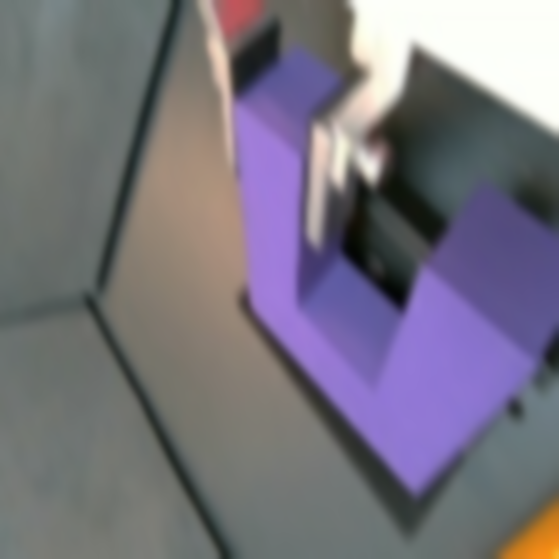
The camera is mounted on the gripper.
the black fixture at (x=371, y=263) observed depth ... 0.207 m
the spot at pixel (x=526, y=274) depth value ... 0.104 m
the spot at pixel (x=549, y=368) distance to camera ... 0.137 m
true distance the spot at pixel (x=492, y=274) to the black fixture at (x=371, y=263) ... 0.104 m
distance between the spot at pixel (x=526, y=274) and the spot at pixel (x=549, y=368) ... 0.049 m
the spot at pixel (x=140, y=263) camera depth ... 0.334 m
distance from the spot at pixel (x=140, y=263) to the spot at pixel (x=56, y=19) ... 0.144 m
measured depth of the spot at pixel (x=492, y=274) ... 0.103 m
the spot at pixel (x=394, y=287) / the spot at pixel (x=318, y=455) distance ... 0.095 m
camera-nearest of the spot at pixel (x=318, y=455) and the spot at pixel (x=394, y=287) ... The spot at pixel (x=394, y=287)
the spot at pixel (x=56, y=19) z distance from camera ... 0.272 m
